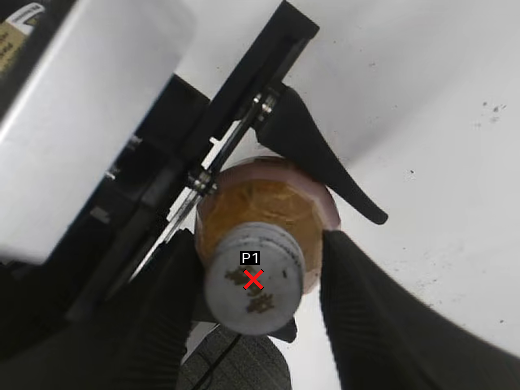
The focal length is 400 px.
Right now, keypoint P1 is 0.8cm from the gripper tips.
